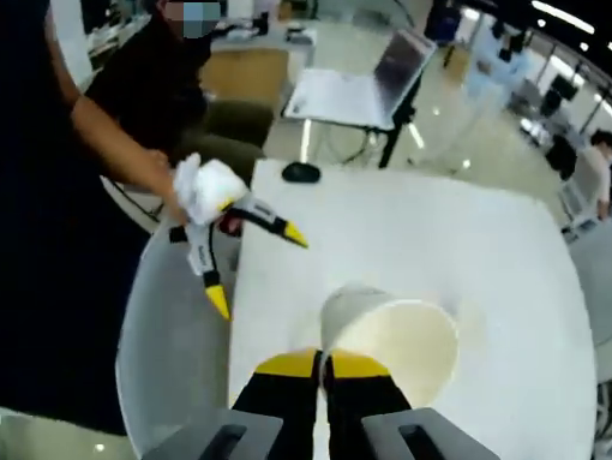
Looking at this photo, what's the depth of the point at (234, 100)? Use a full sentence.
The photo places the point at (234, 100) at a depth of 1.093 m.
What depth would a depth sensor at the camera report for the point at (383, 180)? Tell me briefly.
The point at (383, 180) sits 0.670 m from the camera.
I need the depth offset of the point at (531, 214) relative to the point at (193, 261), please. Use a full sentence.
The range offset of the point at (531, 214) beyond the point at (193, 261) is 0.388 m.
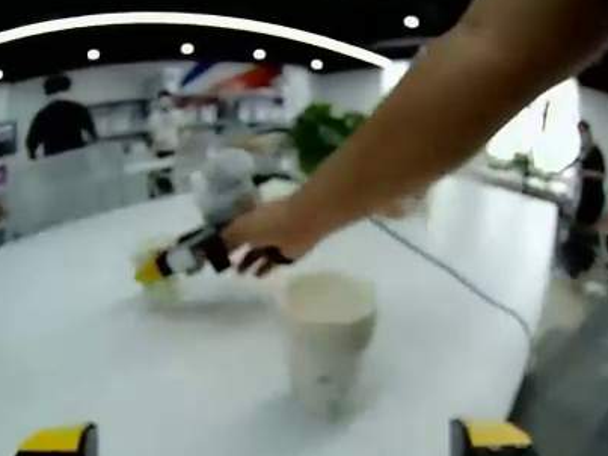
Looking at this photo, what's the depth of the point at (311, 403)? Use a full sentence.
The photo places the point at (311, 403) at a depth of 0.229 m.
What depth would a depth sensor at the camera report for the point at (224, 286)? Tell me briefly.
The point at (224, 286) sits 0.461 m from the camera.
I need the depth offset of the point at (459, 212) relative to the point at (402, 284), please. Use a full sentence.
The range offset of the point at (459, 212) beyond the point at (402, 284) is 0.504 m.
